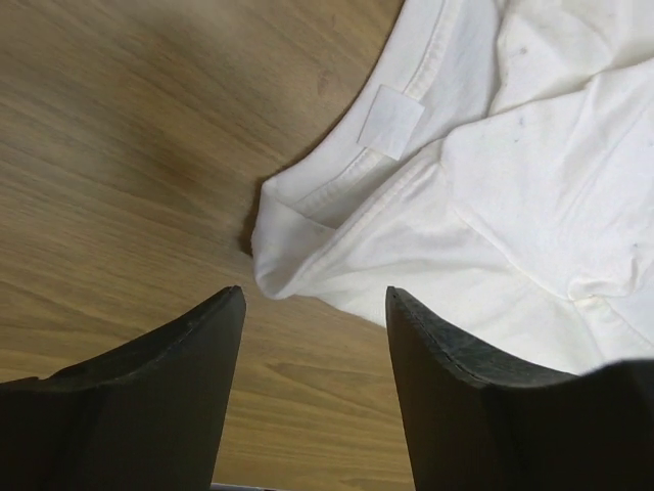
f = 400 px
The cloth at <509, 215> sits 0.156 metres from the gripper's fingertips.
